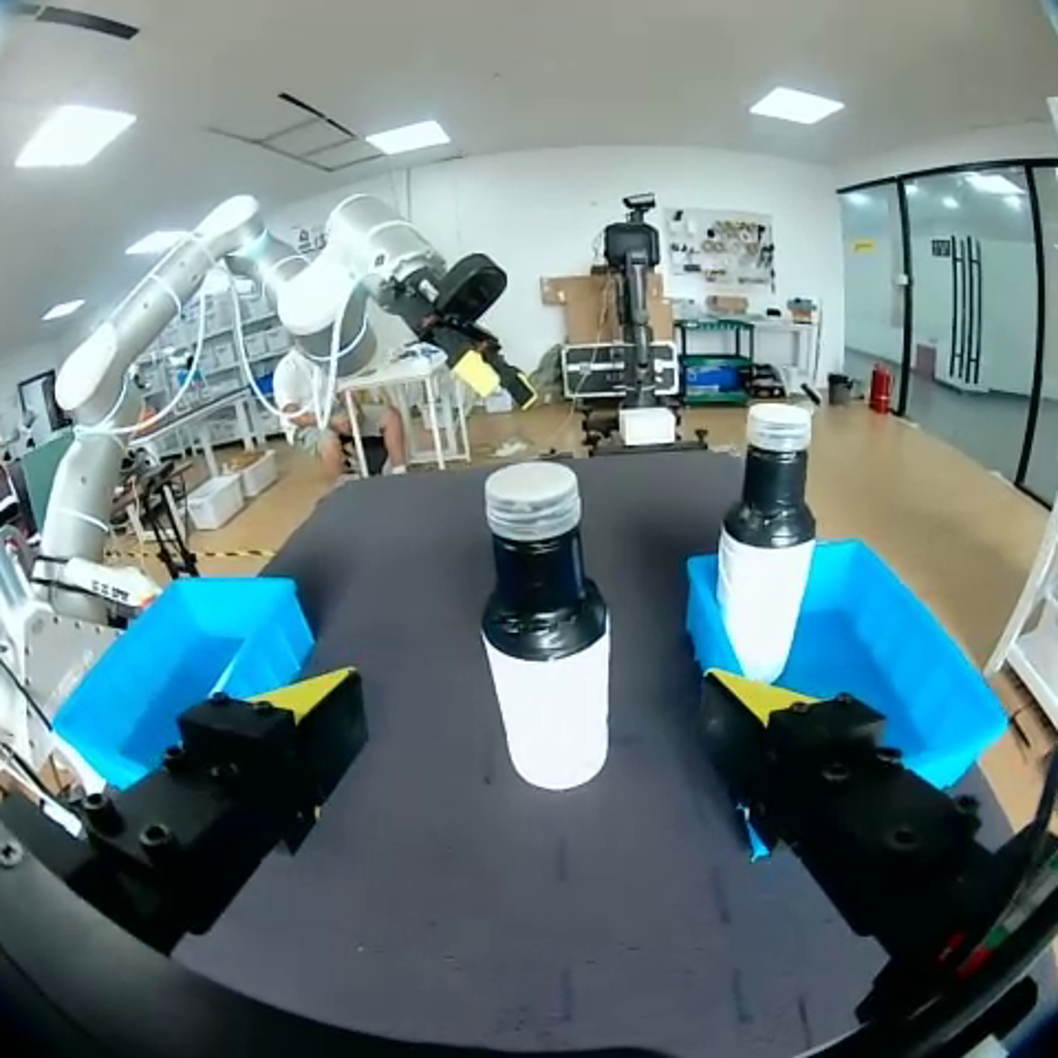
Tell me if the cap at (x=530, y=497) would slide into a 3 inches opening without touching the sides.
Yep.
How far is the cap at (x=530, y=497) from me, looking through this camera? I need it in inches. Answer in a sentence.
In camera coordinates, the cap at (x=530, y=497) has a depth of 7.2 inches.
